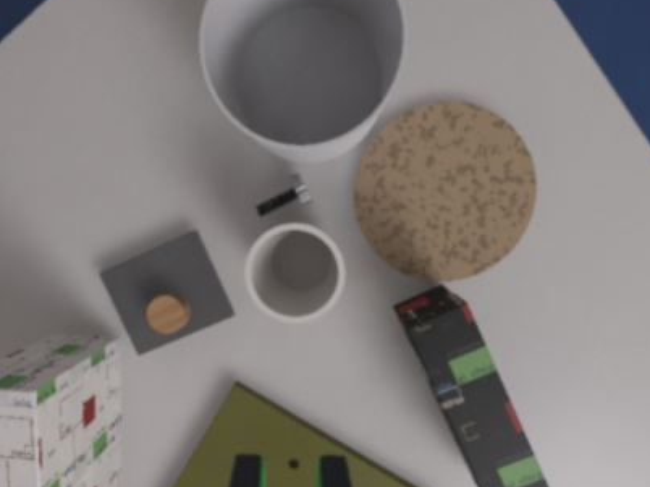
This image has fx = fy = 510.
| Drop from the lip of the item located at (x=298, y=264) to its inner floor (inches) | 2.3 in |
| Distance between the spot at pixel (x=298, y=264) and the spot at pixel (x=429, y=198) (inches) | 3.4 in |
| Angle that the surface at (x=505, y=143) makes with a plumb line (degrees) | 90° |
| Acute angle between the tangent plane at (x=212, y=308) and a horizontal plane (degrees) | 0° |
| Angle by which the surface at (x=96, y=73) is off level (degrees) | 0° |
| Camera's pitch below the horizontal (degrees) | 86° |
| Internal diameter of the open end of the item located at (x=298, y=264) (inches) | 1.7 in |
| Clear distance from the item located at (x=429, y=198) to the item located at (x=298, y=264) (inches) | 0.7 in |
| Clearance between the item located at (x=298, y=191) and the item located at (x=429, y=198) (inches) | 1.0 in |
